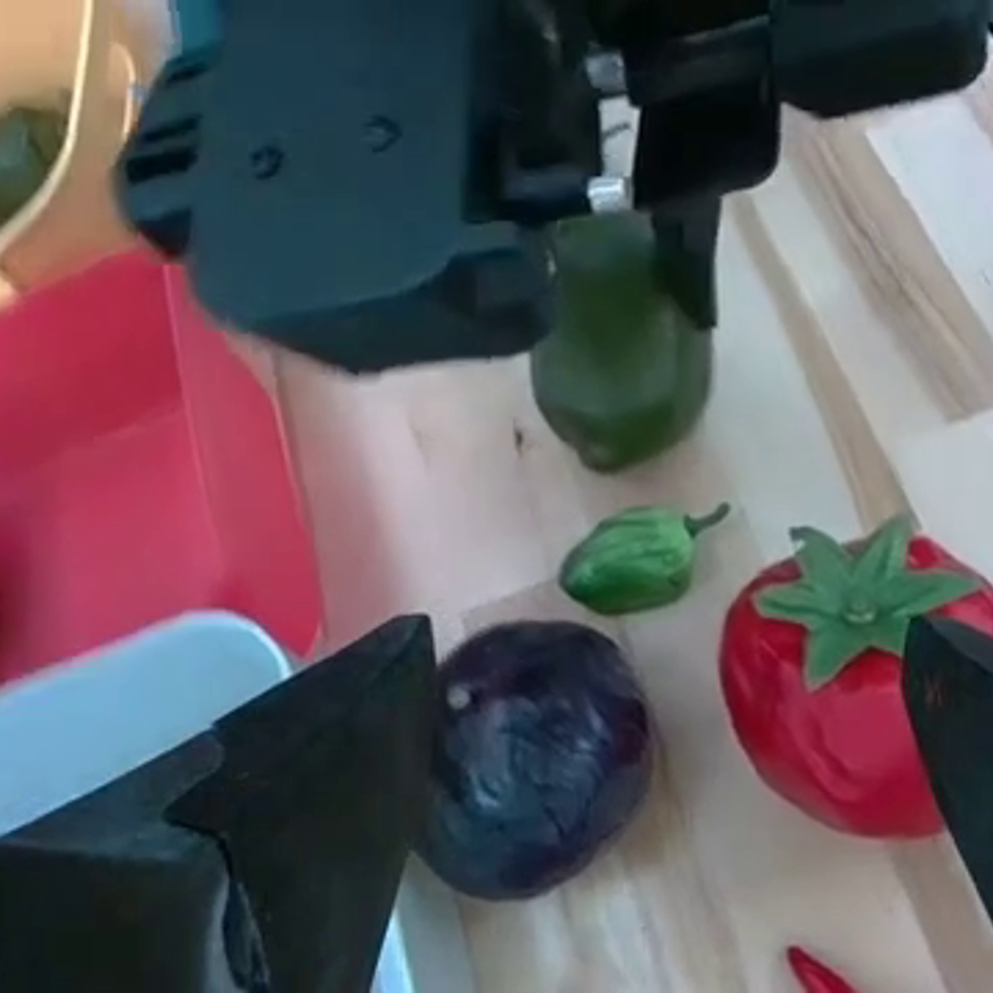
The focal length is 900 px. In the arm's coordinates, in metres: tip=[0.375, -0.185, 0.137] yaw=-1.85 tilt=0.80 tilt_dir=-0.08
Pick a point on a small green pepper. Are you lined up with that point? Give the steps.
Small green pepper: at (635, 561)
Spot straight below the gripper: (735, 800)
Offset right in the picture ~ -0.021 m
Offset up in the picture ~ 0.060 m
Picture right, in the arm's axes = (cos(yaw), sin(yaw)) = (cos(-1.85), sin(-1.85)) = (-0.276, -0.961)
Picture up, in the arm's axes = (-sin(yaw), cos(yaw)) = (0.961, -0.276)
Move = offset right * picture right + offset up * picture up = -0.021 * (-0.276, -0.961) + 0.060 * (0.961, -0.276) = (0.063, 0.004) m
Target = tip + move = (0.375, -0.185) + (0.063, 0.004) = (0.438, -0.181) m
Length of the move = sqrt(0.063**2 + 0.004**2) = 0.063 m
Lined up (within 0.02 m)? 0.063 >= 0.02, so no
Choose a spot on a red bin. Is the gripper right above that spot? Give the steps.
Red bin: at (197, 415)
Spot straight below the gripper: (735, 800)
Offset right in the picture ~ -0.129 m
Offset up in the picture ~ 0.092 m
Picture right, in the arm's axes = (cos(yaw), sin(yaw)) = (cos(-1.85), sin(-1.85)) = (-0.276, -0.961)
Picture up, in the arm's axes = (-sin(yaw), cos(yaw)) = (0.961, -0.276)
Move = offset right * picture right + offset up * picture up = -0.129 * (-0.276, -0.961) + 0.092 * (0.961, -0.276) = (0.124, 0.099) m
Target = tip + move = (0.375, -0.185) + (0.124, 0.099) = (0.499, -0.086) m
Length of the move = sqrt(0.124**2 + 0.099**2) = 0.159 m
Lined up (within 0.02 m)? 0.159 >= 0.02, so no
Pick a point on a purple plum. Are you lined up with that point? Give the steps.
Purple plum: at (539, 751)
Spot straight below the gripper: (735, 800)
Offset right in the picture ~ -0.039 m
Offset up in the picture ~ 0.004 m
Picture right, in the arm's axes = (cos(yaw), sin(yaw)) = (cos(-1.85), sin(-1.85)) = (-0.276, -0.961)
Picture up, in the arm's axes = (-sin(yaw), cos(yaw)) = (0.961, -0.276)
Move = offset right * picture right + offset up * picture up = -0.039 * (-0.276, -0.961) + 0.004 * (0.961, -0.276) = (0.015, 0.036) m
Target = tip + move = (0.375, -0.185) + (0.015, 0.036) = (0.390, -0.149) m
Length of the move = sqrt(0.015**2 + 0.036**2) = 0.039 m
Lined up (within 0.02 m)? 0.039 >= 0.02, so no
